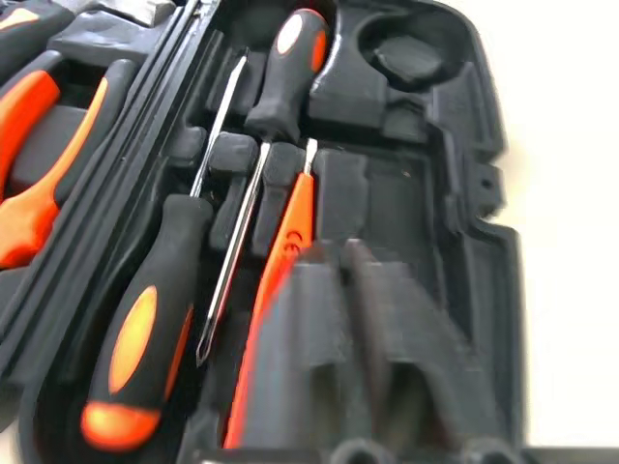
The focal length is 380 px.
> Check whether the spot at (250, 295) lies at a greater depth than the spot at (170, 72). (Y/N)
N.
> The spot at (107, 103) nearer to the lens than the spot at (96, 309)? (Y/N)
N.
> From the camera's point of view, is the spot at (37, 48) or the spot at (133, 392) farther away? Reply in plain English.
The spot at (37, 48) is further away.
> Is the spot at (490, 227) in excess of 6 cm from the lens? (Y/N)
Y.
